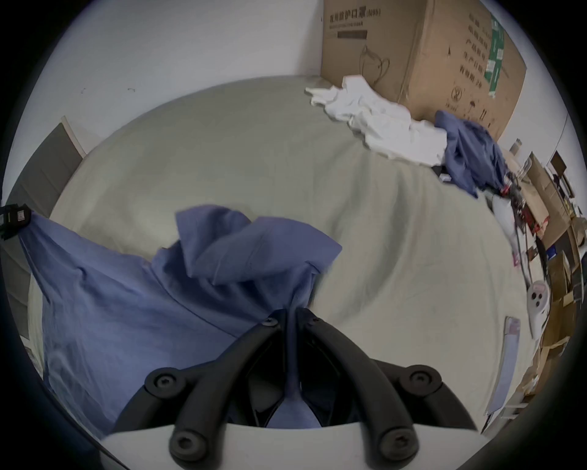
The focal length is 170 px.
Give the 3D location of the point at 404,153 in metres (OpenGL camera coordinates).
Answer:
(0.177, 0.132, -0.221)

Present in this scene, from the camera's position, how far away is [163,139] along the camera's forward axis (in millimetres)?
285

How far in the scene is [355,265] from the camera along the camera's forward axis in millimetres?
150

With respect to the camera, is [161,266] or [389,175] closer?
[161,266]

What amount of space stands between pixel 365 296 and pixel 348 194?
0.11 m

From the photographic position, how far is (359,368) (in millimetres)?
48

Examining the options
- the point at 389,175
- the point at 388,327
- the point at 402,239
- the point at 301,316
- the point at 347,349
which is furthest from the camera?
the point at 389,175

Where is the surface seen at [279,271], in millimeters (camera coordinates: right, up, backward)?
(-10, -27, -126)

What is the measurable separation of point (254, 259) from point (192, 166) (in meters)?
0.20

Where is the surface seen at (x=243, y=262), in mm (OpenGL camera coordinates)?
(-38, -20, -126)

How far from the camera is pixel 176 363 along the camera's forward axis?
0.10 m

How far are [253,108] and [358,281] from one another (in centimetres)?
40.9

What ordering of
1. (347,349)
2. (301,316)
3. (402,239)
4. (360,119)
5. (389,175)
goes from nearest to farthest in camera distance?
(347,349), (301,316), (402,239), (389,175), (360,119)

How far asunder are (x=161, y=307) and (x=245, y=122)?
0.33 metres

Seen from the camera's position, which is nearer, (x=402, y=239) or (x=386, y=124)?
(x=402, y=239)

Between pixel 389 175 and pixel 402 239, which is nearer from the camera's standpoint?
pixel 402 239

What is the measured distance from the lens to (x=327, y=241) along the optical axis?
0.445 ft

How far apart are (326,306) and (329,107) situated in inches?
14.85

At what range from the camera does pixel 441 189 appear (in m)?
0.20

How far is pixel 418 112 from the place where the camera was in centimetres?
24.8

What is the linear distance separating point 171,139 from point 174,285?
341 mm

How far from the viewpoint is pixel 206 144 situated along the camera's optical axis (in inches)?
9.87

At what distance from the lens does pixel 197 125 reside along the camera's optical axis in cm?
29.8
